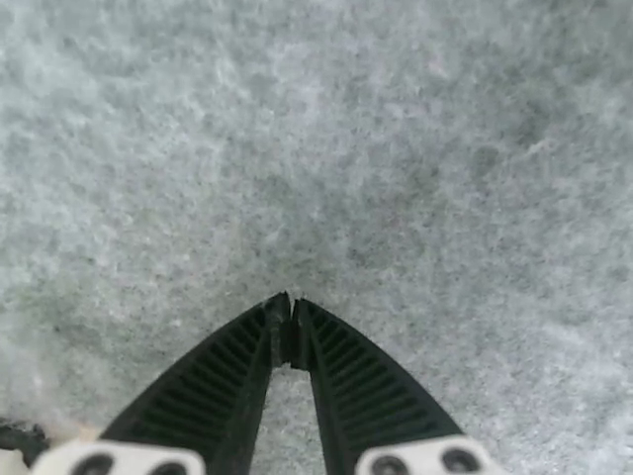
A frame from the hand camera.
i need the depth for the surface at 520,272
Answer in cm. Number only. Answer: 12.9
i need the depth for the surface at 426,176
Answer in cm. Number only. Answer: 11.7
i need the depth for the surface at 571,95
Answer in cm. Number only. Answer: 11.3
